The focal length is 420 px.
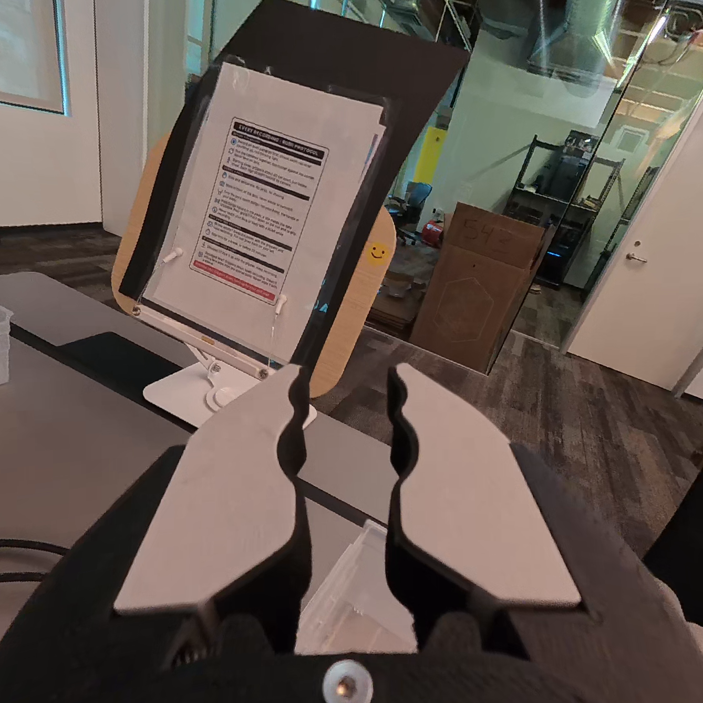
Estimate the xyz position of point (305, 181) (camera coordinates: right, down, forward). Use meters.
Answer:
(-0.052, -0.182, 0.489)

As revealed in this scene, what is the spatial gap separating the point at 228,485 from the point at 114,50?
3.824m

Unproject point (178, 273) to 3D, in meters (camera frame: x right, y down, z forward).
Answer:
(-0.215, -0.091, 0.537)

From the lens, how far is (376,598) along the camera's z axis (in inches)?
15.07

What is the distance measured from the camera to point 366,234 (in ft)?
1.538

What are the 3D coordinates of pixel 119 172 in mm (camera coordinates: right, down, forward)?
(-1717, -1283, 3281)

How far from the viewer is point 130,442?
0.523 metres

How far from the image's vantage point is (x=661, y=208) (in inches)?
129.95

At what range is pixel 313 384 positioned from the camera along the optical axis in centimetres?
48.5

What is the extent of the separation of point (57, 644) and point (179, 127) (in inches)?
23.47

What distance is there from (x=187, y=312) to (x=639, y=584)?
1.752 feet

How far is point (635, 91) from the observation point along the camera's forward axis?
13.559 ft

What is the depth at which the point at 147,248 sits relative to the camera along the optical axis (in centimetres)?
55.3

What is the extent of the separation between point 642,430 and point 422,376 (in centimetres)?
326.2

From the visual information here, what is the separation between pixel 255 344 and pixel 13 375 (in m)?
0.358

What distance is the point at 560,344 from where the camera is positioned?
4013 millimetres

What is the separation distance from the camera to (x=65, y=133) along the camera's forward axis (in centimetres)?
305.0
